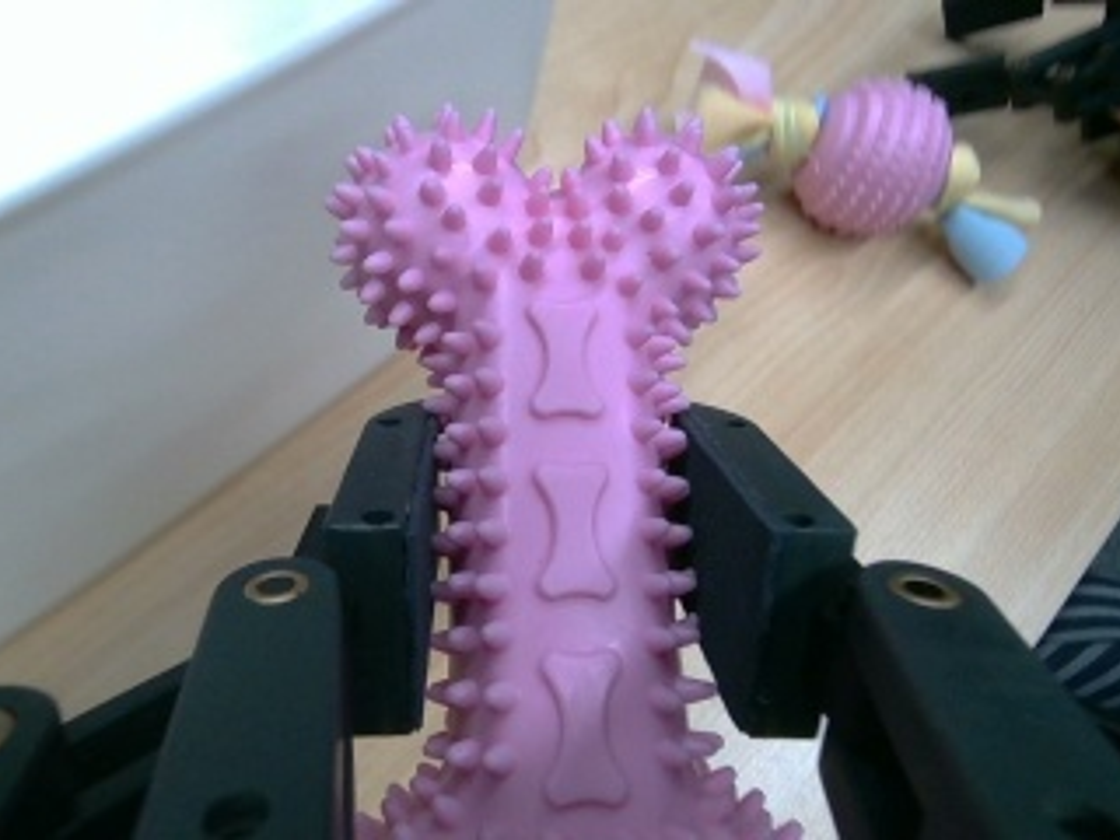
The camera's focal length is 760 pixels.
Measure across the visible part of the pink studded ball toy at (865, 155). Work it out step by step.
Real size: about 14.3 cm
Opposite edges: (702, 99), (1037, 214)
Apparent size = sqrt((1037 - 702)^2 + (214 - 99)^2) = 354 px
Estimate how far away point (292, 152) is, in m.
0.14
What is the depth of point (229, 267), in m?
0.16
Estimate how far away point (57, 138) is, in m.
0.29
